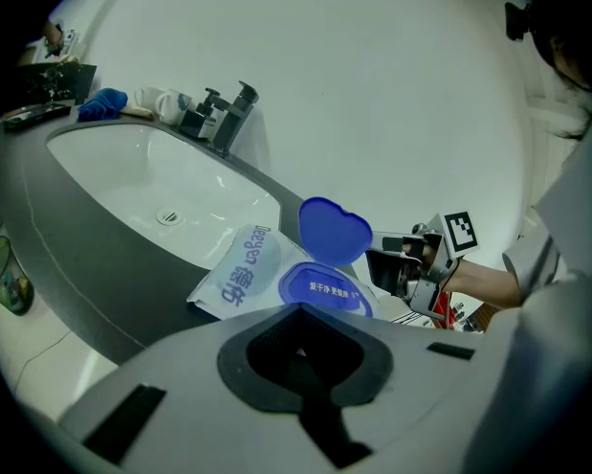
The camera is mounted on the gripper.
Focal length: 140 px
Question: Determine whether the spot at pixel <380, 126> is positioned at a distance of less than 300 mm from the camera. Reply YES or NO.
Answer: NO

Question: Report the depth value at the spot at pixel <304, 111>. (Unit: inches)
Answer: approx. 13.2 in

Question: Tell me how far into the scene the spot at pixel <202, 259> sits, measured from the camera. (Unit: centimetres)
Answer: approx. 23.2 cm

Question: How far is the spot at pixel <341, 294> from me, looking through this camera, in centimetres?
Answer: approx. 14.1 cm

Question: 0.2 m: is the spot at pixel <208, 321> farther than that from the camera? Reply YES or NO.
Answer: NO

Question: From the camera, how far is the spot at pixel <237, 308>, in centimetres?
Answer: approx. 8.6 cm

